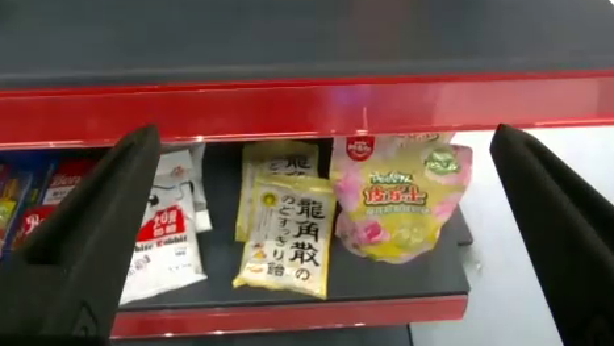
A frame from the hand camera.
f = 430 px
Q: What's the camera depth reading for the yellow packet @ <285, 233>? Answer in inches. Digits only.
A: 25.6
Q: Estimate the distance between the camera and pixel <239, 67>. Answer in inches. Digits only.
A: 11.0
Q: Give the depth of pixel <166, 192> relative to the camera. Answer in inches. Digits only.
A: 26.0
Q: Which would the camera see as farther away: pixel <379, 76> or pixel <405, 317>?
A: pixel <405, 317>
Q: need distance the yellow packet @ <285, 233> to pixel <304, 197>
Answer in inches. Digits only.
A: 2.7
Q: What's the distance to pixel <36, 312> from the camera position? Answer in inches. Digits only.
A: 2.7
Q: Compute the depth of pixel <304, 197> in camera coordinates. Answer in inches. Digits only.
A: 27.2
